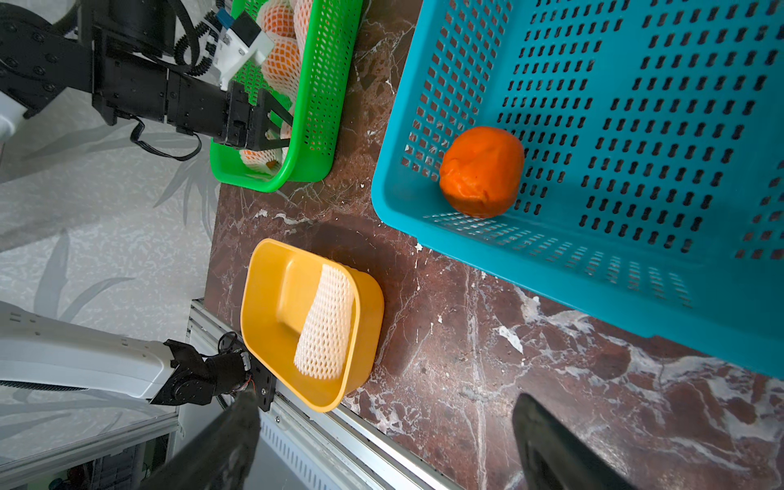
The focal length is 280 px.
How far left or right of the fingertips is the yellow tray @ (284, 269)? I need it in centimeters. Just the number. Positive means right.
-17.0
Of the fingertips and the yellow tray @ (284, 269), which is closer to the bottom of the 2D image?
the fingertips
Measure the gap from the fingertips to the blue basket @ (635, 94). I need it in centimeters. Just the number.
28.7
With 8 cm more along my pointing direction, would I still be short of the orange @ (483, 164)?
yes
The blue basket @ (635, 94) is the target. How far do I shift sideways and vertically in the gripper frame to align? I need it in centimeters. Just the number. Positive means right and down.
(19.9, -9.1)
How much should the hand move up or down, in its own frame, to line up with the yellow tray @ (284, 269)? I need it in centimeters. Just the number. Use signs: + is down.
15.3
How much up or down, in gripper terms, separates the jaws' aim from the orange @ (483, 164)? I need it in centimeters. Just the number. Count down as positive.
-4.4
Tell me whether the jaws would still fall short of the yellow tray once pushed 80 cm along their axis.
no
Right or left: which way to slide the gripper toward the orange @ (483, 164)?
right
